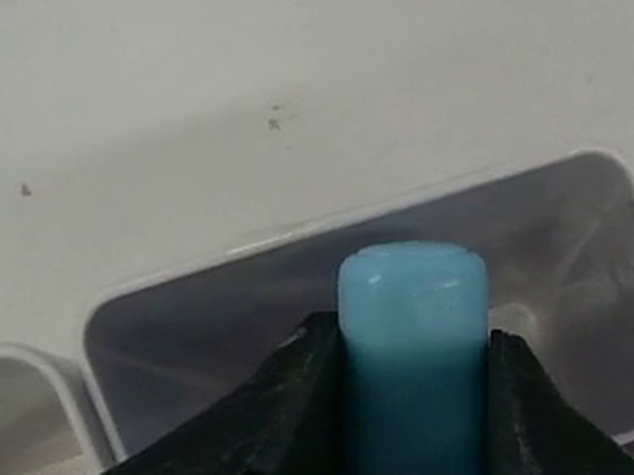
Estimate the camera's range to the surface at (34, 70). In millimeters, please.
304 mm from the camera.

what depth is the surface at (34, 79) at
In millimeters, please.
About 304 mm.

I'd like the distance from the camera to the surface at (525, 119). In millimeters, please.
That's 281 mm.

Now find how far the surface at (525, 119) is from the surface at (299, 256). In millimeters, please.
Straight line: 158 mm.

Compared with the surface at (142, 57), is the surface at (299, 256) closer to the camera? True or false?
True

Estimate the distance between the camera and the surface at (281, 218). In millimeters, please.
Looks like 283 mm.

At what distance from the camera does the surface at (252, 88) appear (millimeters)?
It's 295 mm away.

